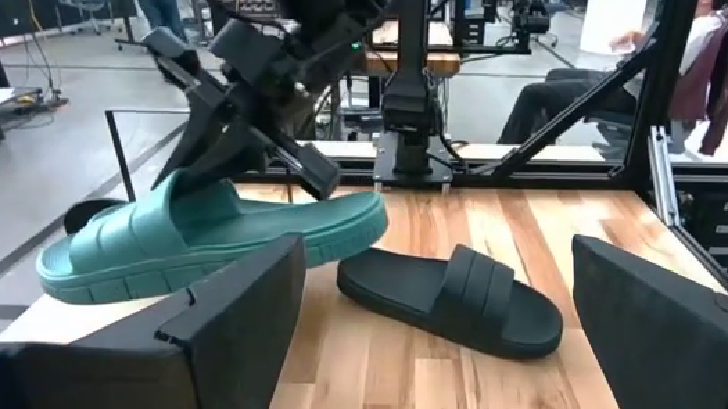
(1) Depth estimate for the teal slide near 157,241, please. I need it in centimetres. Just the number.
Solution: 29.5
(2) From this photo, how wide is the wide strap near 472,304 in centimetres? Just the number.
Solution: 6.5
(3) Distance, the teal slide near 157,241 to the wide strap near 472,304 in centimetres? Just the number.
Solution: 27.1
